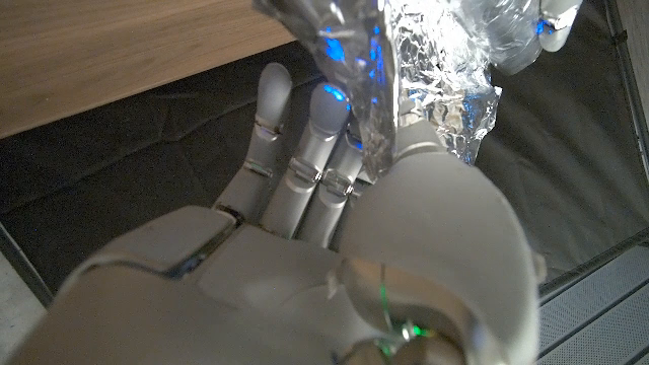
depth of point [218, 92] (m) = 0.487
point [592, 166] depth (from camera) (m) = 0.673
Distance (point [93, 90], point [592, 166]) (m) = 1.224
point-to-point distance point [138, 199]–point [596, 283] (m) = 2.197
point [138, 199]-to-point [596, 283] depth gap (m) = 0.846
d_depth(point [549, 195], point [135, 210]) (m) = 0.180
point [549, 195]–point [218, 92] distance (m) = 0.918
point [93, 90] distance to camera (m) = 0.381
